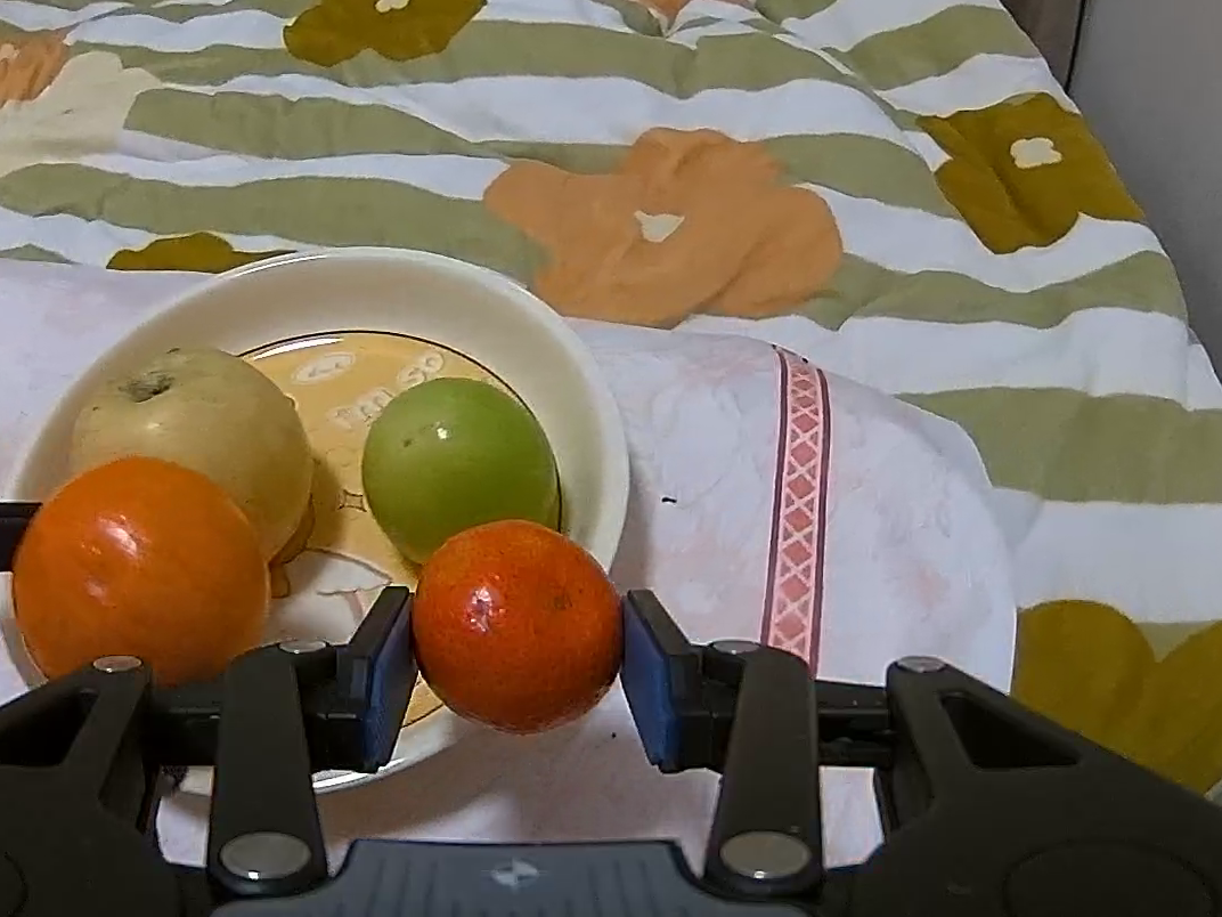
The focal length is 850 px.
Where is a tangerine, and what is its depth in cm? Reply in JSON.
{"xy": [514, 619], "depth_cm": 12.3}
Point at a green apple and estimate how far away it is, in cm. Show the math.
Pixel: (451, 460)
Opposite edges: (364, 487), (547, 440)
Size in the image = √((547 − 364)² + (487 − 440)²) = 189 px
Actual size ≈ 5.2 cm
Depth = focal length × actual size / size in the image = 850 × 5.2 / 189 = 23.4 cm
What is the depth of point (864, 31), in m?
0.82
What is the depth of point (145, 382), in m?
0.23
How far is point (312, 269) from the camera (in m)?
0.31
